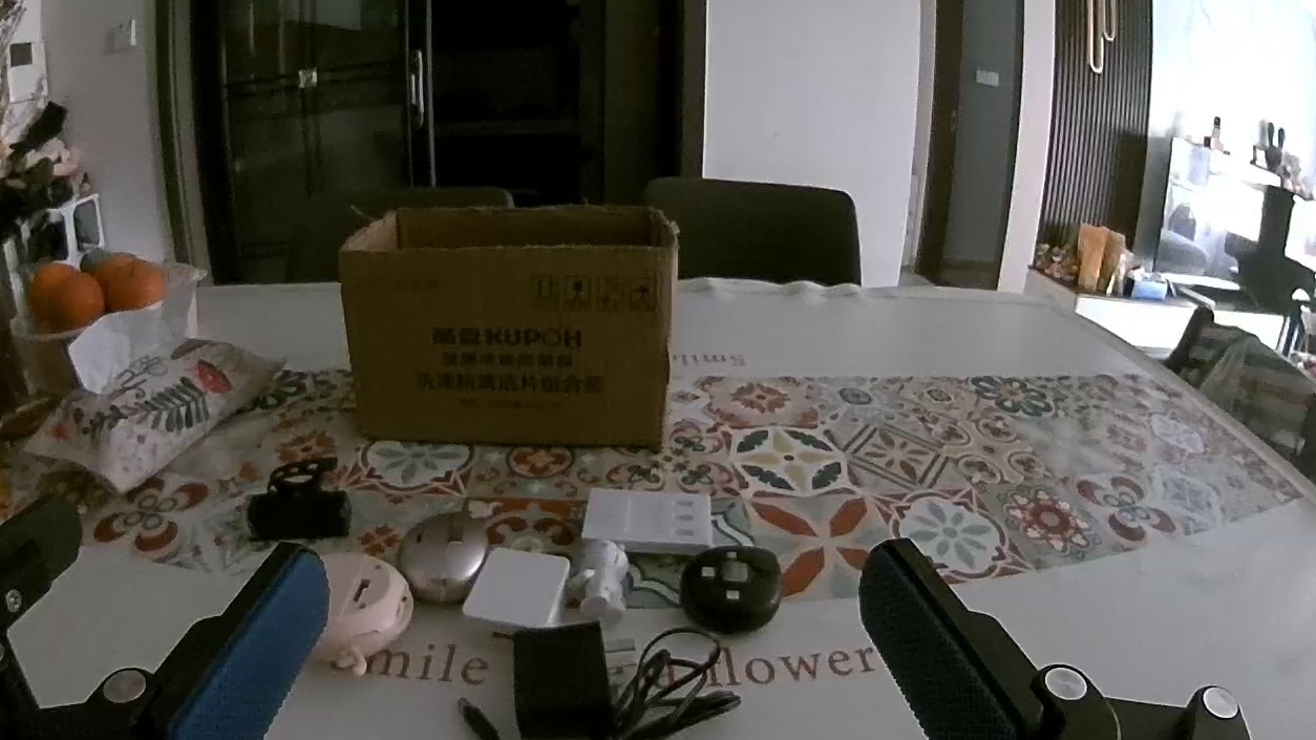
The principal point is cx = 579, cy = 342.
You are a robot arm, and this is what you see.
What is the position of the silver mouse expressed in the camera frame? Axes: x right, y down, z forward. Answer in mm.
[-77, 99, 326]
